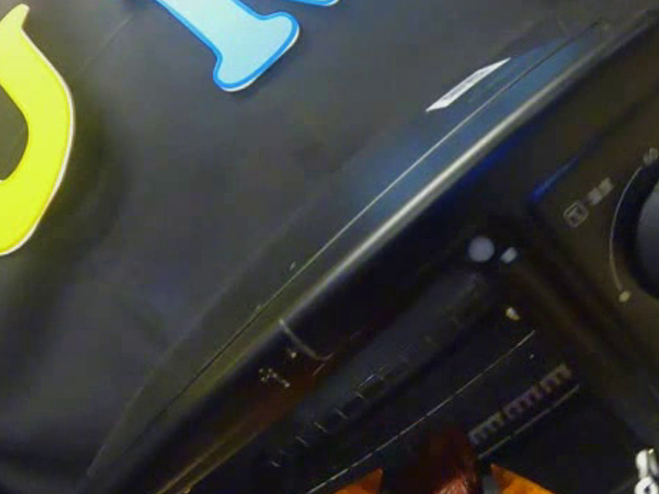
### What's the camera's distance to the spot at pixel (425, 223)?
Close to 8.6 centimetres.

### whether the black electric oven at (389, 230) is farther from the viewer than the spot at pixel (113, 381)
nope

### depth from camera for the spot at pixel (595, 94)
Looks like 7.2 centimetres.

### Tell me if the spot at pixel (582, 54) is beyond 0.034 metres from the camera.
yep

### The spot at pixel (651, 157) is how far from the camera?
7.6 centimetres.

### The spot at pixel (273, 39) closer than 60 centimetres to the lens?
yep

